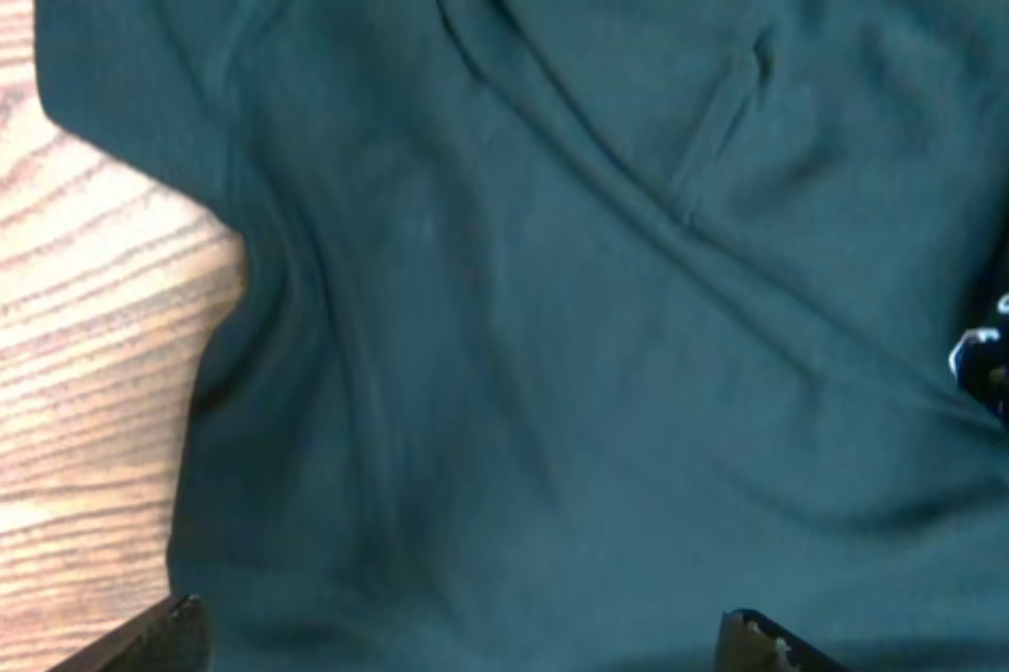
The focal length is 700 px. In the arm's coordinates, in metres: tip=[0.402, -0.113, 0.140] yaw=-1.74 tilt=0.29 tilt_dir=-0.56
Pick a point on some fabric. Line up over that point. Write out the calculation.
Fabric: at (582, 417)
Where the gripper would land: (416, 407)
Gap right in the image ≈ 0.059 m
Gap up in the image ≈ -0.004 m
Image right, in the arm's axes = (cos(yaw), sin(yaw)) = (cos(-1.74), sin(-1.74)) = (-0.168, -0.986)
Image up, in the arm's axes = (-sin(yaw), cos(yaw)) = (0.986, -0.168)
Move = gap right × image right + gap up × image up = 0.059 × (-0.168, -0.986) + (-0.004) × (0.986, -0.168) = (-0.014, -0.058) m
New position = tip + move = (0.402, -0.113) + (-0.014, -0.058) = (0.388, -0.171) m
Length of the move = √((-0.014)² + (-0.058)²) = 0.060 m
Lined up to begin with (within 0.02 m)? 0.060 ≥ 0.02, so no
